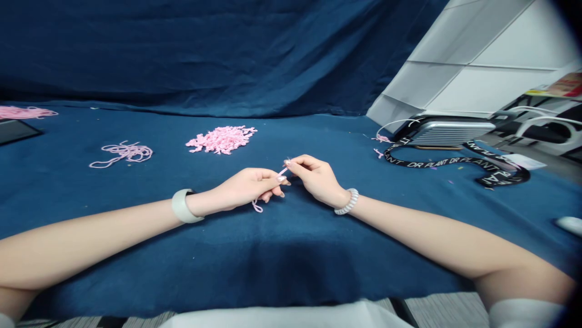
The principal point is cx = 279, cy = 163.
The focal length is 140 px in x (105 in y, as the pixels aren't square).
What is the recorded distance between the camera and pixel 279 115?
0.584 meters

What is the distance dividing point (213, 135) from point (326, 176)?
1.085 feet

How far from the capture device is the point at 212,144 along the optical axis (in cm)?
37.4

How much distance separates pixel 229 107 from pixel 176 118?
0.204 metres

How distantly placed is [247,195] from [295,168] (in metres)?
0.095

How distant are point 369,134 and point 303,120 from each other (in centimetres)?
25.7

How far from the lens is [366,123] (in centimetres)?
61.4

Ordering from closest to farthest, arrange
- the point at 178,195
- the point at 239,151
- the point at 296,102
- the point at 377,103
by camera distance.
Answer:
the point at 178,195 → the point at 239,151 → the point at 296,102 → the point at 377,103

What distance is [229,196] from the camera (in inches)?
7.50

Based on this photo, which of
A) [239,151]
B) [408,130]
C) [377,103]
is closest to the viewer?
[239,151]

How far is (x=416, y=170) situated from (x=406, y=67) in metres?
0.449

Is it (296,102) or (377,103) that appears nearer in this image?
(296,102)

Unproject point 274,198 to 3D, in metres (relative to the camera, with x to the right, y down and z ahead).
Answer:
(-0.010, 0.086, 0.263)

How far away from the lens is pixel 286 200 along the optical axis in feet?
0.865

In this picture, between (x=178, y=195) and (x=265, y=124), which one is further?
(x=265, y=124)

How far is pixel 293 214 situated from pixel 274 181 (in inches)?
3.38

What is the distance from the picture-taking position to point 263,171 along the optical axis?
23.3 cm

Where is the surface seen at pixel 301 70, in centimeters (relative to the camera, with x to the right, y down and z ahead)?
(6.9, -39.5, 45.5)

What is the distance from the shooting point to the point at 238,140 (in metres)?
0.394

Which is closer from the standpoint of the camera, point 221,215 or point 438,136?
point 221,215

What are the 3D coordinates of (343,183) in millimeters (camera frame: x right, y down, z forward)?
(140, 59, 313)

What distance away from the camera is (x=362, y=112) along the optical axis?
643 mm

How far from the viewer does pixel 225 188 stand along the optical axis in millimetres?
198
